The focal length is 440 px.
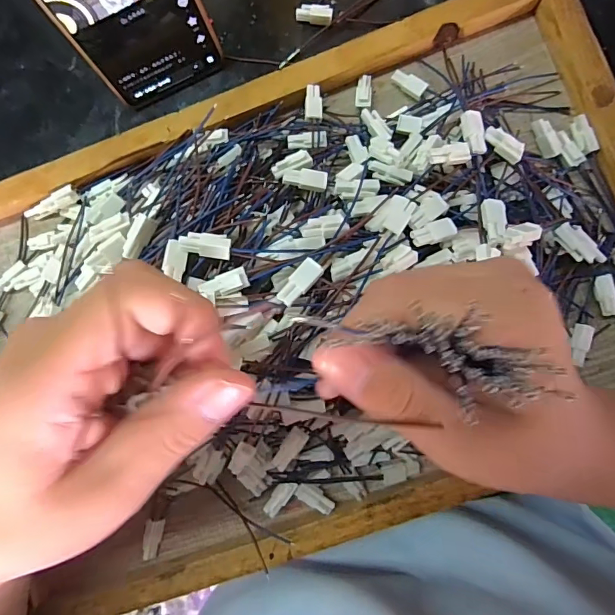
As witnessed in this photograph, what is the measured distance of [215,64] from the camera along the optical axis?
0.304m

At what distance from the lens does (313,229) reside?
22.7cm

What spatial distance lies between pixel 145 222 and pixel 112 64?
0.161 meters

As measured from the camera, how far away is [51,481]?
0.445 ft

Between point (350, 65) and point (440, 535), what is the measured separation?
318 mm

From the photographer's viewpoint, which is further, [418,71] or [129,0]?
[418,71]

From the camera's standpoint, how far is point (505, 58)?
29.5 centimetres

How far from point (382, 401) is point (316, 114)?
0.210 metres

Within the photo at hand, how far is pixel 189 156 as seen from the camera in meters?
0.283

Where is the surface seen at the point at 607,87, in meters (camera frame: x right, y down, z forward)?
(0.189, -0.139, 0.274)

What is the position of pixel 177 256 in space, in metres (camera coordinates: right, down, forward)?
(-0.065, -0.026, 0.219)

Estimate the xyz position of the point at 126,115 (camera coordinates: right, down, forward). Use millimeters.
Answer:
(-136, -144, 319)

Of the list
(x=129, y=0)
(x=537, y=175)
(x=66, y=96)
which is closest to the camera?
(x=129, y=0)

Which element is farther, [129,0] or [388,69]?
[388,69]

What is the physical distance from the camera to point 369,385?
0.140 metres

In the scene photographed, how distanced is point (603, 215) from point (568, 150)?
4.8 centimetres

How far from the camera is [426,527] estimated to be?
31.1 cm

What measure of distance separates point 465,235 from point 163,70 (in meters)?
0.230

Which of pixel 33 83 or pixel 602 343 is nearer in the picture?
pixel 602 343

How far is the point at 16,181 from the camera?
0.297 m

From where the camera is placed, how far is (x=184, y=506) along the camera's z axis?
1.018ft

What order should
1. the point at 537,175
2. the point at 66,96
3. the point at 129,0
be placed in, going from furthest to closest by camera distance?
the point at 66,96 > the point at 537,175 > the point at 129,0

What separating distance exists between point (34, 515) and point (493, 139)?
0.281 m
